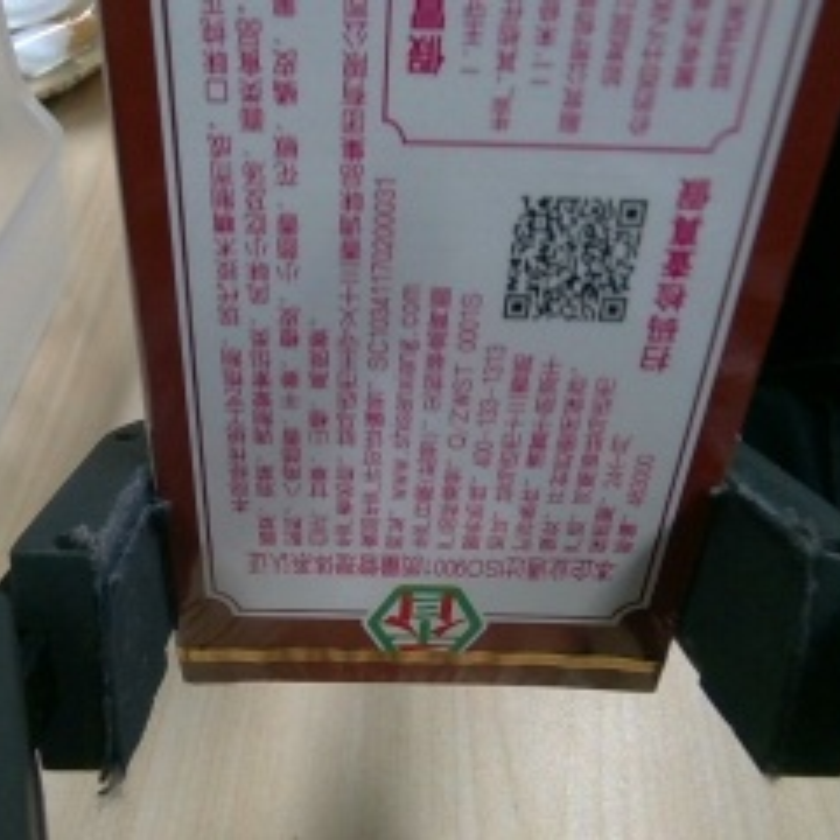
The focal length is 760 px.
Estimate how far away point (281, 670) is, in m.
0.083
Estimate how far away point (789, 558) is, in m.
0.065
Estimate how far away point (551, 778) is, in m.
0.156
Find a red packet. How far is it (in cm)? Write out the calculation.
Position in the image: (467, 194)
Edge pixels: (145, 344), (761, 344)
Span in the image = 761 - 145 = 616 px
Actual span ~ 5.5 cm
Depth = focal length * actual span / span in the image = 760 * 5.5 / 616 = 6.8 cm
